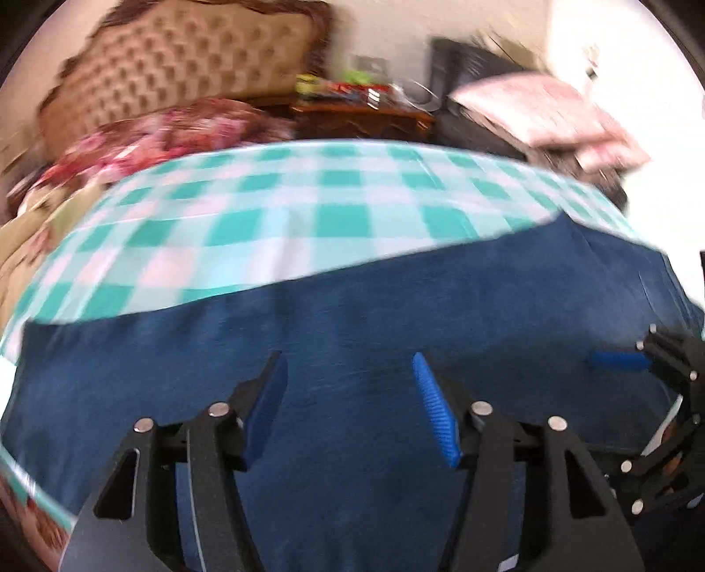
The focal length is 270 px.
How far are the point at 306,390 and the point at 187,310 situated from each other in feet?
0.353

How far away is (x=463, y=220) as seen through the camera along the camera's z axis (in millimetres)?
285

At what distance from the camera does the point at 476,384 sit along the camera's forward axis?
147 mm

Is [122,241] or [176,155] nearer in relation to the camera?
[122,241]

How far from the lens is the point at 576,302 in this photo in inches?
7.70

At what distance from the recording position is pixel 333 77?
1.051 metres

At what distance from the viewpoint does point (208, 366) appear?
148 millimetres

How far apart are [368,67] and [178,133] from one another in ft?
3.271

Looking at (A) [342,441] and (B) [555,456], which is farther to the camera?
(A) [342,441]

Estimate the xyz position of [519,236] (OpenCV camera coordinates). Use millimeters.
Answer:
(177, -56, 243)

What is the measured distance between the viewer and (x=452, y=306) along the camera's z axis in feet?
0.612

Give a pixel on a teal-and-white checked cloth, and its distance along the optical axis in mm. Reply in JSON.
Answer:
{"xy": [273, 193], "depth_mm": 310}

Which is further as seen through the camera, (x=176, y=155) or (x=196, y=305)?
(x=176, y=155)

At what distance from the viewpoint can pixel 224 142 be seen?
0.710m

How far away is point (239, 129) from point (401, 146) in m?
0.649

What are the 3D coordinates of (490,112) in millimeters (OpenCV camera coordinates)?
(480, -616, 699)

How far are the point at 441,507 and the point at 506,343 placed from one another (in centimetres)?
11.7

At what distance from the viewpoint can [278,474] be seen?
0.111 metres
